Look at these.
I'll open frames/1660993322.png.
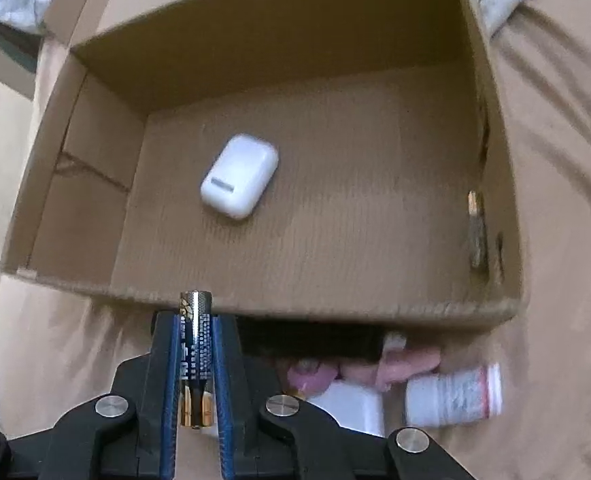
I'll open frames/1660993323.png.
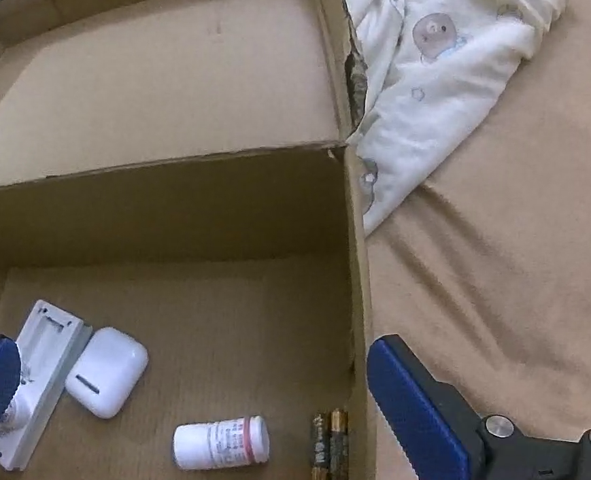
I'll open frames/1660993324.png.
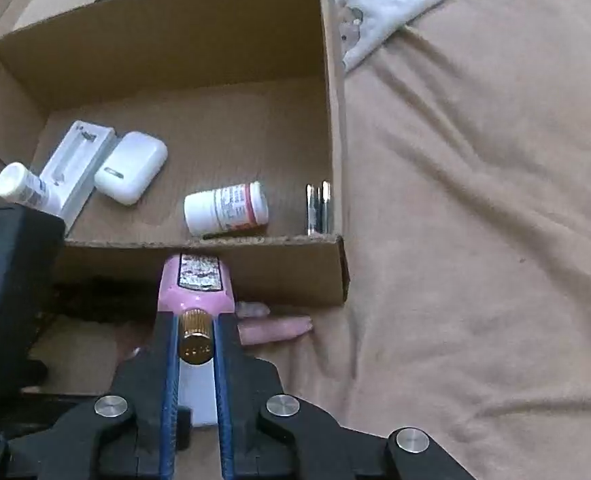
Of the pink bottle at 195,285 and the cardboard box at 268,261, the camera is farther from the cardboard box.
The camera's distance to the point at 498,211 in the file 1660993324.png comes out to 23 centimetres.
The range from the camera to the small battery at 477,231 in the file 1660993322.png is 22 centimetres.
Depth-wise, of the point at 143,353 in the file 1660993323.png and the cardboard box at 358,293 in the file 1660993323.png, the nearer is the cardboard box at 358,293 in the file 1660993323.png.
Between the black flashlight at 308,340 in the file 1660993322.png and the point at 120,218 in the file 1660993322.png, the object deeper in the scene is the point at 120,218 in the file 1660993322.png.
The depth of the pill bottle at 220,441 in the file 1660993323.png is 20 centimetres.
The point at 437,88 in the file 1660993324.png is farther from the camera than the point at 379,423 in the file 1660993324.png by 7 centimetres.
